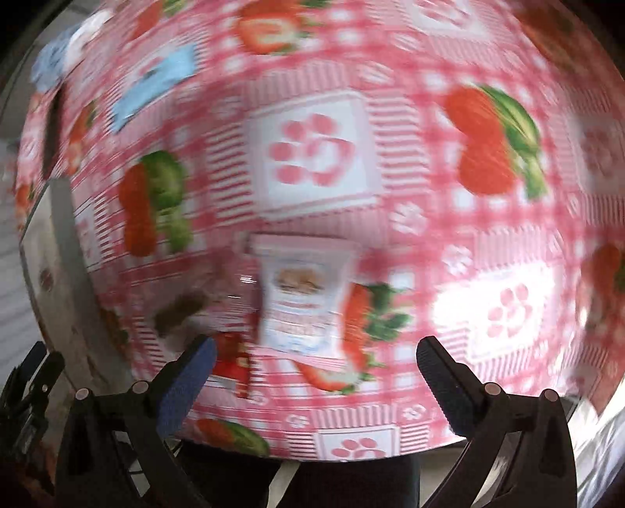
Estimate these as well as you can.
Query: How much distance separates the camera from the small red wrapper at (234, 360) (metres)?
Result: Its depth is about 0.193 m.
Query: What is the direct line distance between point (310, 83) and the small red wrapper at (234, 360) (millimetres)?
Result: ~230 mm
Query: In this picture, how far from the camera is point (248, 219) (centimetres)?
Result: Looks like 16.4 cm.
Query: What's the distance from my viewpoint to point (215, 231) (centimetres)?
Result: 16.9 cm, roughly.
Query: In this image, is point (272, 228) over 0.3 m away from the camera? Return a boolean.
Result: False
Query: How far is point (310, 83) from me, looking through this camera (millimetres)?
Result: Approximately 135 mm.
